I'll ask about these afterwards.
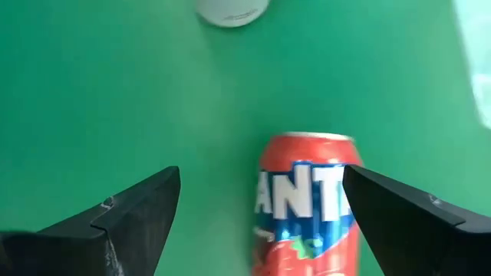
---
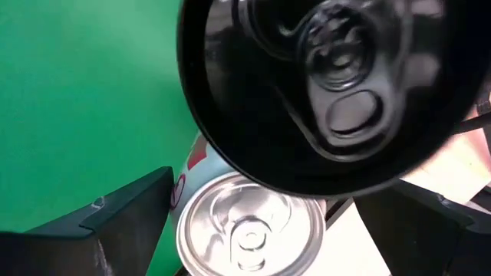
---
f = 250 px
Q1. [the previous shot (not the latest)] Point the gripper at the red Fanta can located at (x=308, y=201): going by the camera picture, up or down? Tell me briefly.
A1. The gripper should go down.

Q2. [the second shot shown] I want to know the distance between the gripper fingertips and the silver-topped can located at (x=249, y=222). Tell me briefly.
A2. The gap is 0.9 inches.

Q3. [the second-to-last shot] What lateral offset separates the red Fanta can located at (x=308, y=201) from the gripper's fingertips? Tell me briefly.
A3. That's 1.2 inches to the right.

